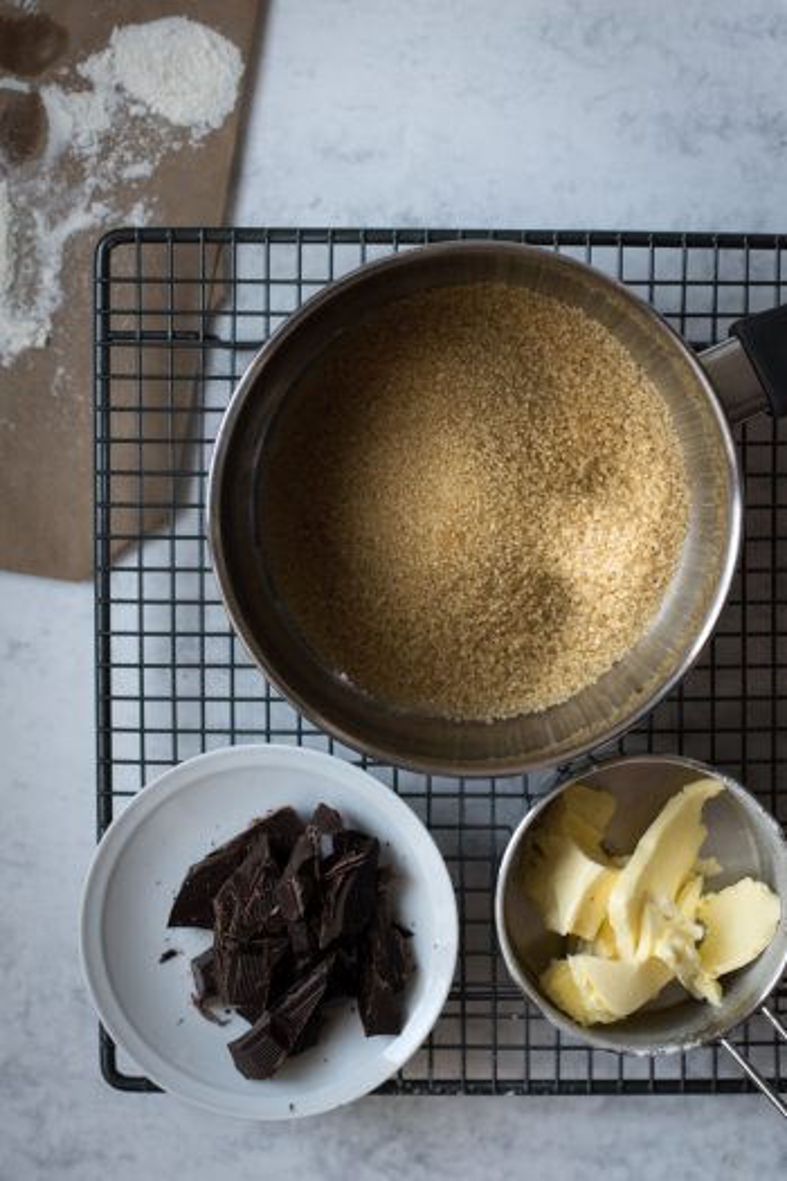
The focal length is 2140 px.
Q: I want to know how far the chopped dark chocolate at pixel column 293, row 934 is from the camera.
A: 72.7 centimeters
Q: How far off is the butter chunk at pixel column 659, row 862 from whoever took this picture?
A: 72.4 centimeters
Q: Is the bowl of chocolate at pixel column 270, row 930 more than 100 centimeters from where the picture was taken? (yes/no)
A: no
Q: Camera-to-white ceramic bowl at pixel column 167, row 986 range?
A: 75.2 centimeters
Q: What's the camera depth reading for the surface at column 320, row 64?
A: 78.7 centimeters
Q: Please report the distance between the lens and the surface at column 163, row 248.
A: 77.6 centimeters
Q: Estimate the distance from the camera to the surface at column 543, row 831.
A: 72.8 centimeters
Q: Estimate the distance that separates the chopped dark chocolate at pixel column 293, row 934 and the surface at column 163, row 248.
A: 25.1 centimeters
